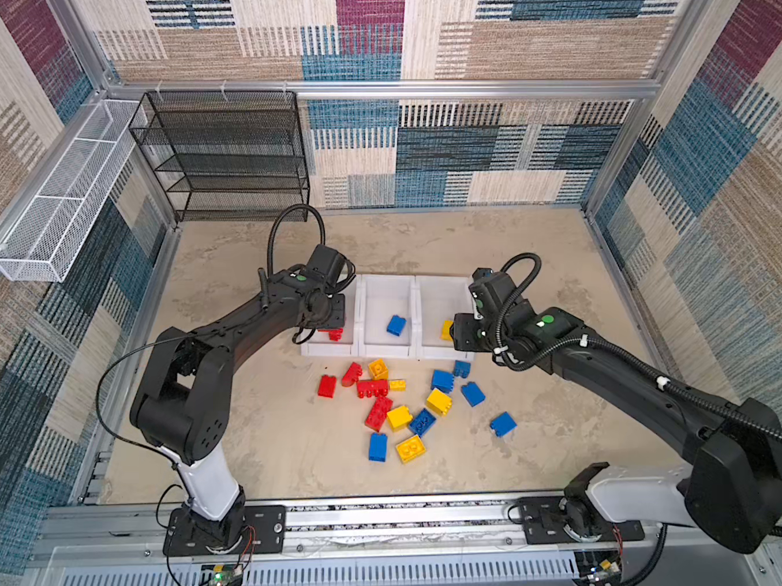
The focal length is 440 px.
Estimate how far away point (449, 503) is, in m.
0.786
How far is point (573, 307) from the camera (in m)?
1.026
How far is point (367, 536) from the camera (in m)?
0.746
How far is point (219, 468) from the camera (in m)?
0.592
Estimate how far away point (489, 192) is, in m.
1.240
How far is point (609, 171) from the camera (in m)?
1.150
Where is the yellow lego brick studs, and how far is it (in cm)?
(379, 371), 89.4 cm
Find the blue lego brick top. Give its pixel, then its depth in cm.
(461, 369), 90.7 cm
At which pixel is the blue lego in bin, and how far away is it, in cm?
(396, 324), 99.7 cm
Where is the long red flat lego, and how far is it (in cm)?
(380, 387), 88.0 cm
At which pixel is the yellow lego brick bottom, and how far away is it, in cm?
(397, 418), 84.7 cm
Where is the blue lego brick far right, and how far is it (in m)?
(503, 424), 0.854 m
